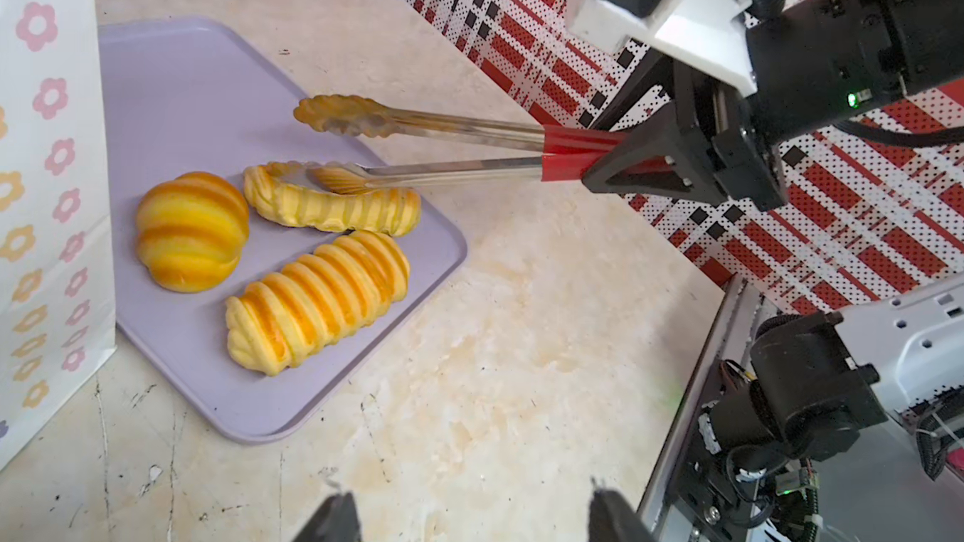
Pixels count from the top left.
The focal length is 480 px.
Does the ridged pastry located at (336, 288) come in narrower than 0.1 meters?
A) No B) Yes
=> B
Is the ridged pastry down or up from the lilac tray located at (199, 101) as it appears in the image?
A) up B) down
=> B
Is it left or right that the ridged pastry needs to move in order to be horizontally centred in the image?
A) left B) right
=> B
